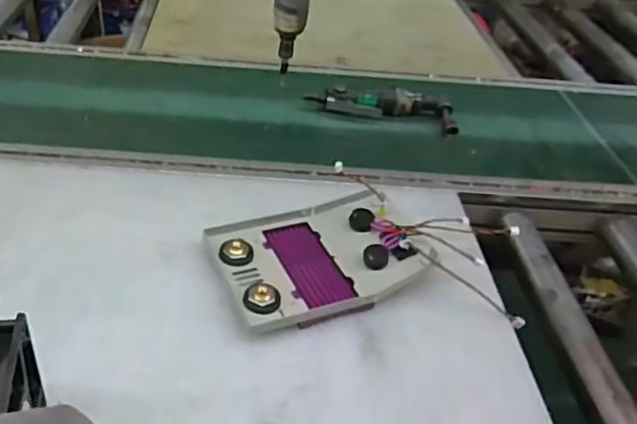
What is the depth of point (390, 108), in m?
0.947
